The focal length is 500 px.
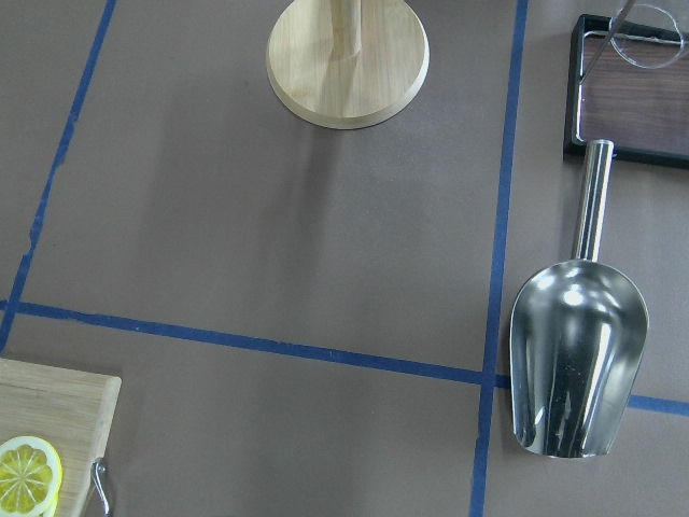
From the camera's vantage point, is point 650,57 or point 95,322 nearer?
point 95,322

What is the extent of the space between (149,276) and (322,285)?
0.488 ft

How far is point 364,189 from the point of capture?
1.434 feet

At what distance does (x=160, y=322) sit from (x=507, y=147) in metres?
0.335

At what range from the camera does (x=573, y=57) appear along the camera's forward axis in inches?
17.94

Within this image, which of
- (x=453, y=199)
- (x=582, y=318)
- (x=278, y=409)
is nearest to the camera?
(x=582, y=318)

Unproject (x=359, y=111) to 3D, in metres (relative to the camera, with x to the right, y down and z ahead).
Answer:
(0.012, -0.130, 0.446)

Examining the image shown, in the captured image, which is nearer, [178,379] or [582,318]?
[582,318]

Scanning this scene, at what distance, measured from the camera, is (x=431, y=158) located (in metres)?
0.442

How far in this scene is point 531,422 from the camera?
371 millimetres

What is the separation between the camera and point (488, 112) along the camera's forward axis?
451 millimetres

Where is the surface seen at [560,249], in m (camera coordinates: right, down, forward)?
(0.180, -0.006, 0.418)

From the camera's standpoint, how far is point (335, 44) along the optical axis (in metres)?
0.451

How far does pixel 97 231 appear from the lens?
1.433ft

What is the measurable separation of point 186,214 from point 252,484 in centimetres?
22.9

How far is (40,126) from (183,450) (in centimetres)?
32.5

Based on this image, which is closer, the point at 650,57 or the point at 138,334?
the point at 138,334

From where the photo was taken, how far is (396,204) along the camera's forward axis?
0.433 meters

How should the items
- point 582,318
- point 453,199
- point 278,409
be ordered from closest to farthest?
1. point 582,318
2. point 278,409
3. point 453,199

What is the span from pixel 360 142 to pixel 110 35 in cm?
27.1

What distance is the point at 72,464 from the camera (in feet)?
1.231

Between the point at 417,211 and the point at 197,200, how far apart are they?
193 mm

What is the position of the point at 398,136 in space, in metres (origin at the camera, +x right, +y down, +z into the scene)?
(0.048, -0.109, 0.448)
